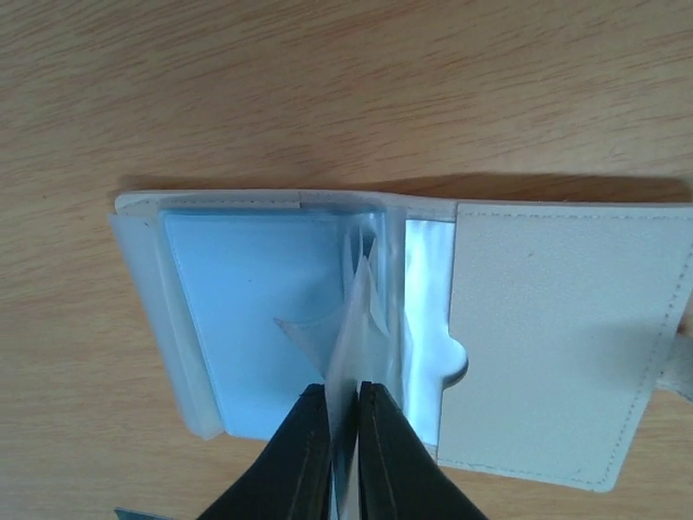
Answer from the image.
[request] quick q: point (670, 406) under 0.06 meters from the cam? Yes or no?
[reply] No
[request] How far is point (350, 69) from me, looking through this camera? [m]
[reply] 0.101 meters
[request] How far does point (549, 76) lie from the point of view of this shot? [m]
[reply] 0.093 meters
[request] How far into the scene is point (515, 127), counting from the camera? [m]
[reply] 0.100 meters
